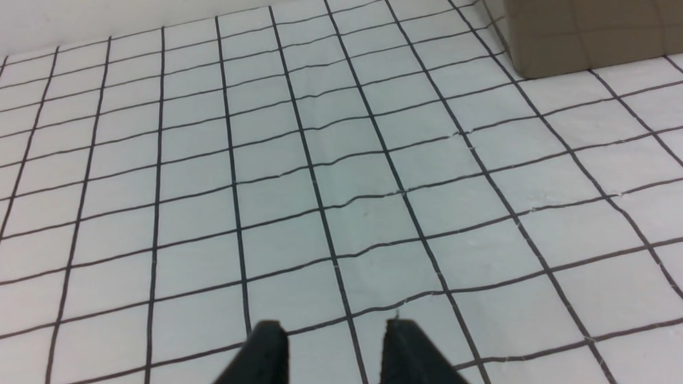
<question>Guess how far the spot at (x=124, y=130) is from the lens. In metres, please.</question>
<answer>0.441 metres</answer>
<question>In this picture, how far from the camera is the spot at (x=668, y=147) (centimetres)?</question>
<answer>35.2 centimetres</answer>
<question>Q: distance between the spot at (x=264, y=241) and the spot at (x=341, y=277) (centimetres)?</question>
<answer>5.2 centimetres</answer>
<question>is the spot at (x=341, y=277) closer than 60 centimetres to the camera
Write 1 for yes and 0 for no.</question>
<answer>1</answer>
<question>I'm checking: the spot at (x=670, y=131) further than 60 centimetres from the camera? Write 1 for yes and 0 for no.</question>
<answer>0</answer>
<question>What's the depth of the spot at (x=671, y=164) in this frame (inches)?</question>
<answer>13.5 inches</answer>
